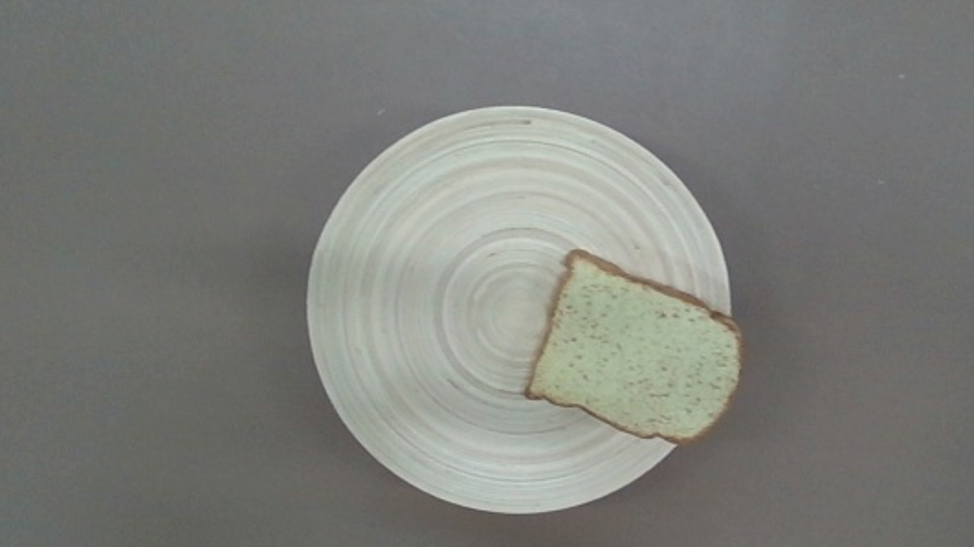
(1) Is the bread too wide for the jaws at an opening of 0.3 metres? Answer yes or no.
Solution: No.
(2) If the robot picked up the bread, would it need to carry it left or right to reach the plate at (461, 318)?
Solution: Left.
